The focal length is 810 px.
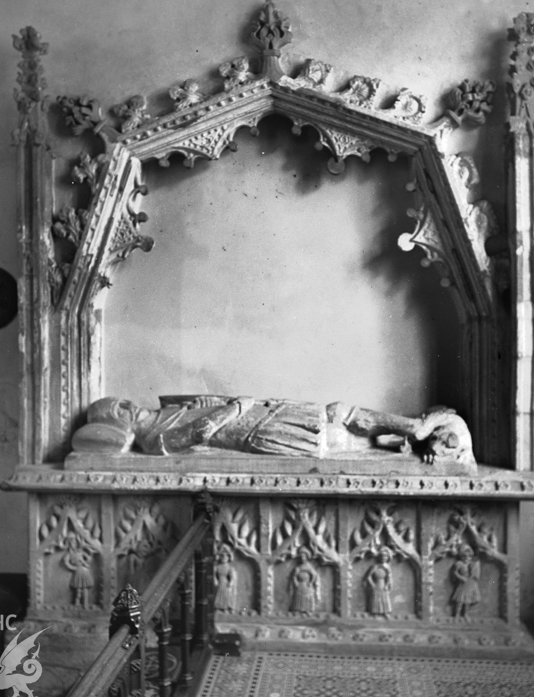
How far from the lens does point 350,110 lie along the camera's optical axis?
4232mm

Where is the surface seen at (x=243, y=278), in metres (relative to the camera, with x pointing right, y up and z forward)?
(-0.13, 0.40, 4.64)

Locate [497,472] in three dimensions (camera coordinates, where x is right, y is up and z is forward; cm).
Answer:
(116, -62, 405)

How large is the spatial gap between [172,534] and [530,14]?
3.29 m

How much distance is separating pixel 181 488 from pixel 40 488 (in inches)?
29.4

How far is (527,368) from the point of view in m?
4.12

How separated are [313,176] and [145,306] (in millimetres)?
1216

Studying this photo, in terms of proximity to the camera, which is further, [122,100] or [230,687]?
[122,100]

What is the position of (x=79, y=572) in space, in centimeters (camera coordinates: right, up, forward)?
(-99, -118, 425)

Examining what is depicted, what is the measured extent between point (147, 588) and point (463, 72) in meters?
3.14

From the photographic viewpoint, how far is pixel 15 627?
4.27m

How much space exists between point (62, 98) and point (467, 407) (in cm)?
279

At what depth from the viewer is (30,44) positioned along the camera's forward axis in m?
4.38

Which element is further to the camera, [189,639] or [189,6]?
[189,6]

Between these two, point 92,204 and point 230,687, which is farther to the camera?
point 92,204

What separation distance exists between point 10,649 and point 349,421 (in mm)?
2121

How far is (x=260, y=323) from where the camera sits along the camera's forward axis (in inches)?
182

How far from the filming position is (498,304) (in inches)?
167

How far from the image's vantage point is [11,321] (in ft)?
15.6

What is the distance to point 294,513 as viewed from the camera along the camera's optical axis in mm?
4109

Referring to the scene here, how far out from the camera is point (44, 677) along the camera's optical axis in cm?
412
